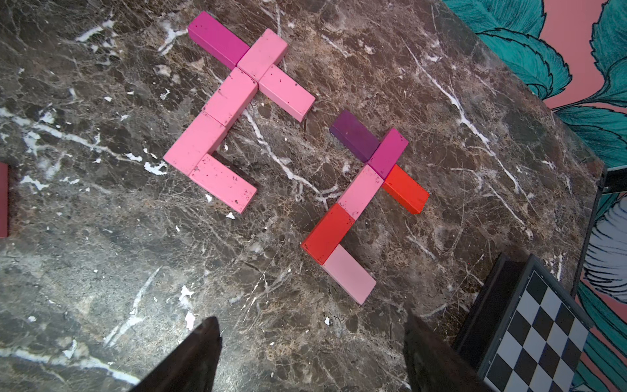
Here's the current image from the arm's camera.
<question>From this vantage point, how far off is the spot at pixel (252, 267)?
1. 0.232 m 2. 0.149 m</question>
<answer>1.</answer>
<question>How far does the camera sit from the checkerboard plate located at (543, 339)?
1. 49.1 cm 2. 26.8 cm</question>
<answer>2.</answer>
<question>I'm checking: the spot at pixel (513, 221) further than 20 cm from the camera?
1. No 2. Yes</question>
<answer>2.</answer>
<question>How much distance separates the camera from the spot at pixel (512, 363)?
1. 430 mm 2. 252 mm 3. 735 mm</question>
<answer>2.</answer>
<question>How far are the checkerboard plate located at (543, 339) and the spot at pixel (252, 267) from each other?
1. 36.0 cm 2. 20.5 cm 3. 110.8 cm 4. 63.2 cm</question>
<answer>1.</answer>
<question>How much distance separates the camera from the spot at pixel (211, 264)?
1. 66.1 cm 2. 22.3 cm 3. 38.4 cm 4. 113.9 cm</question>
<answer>2.</answer>
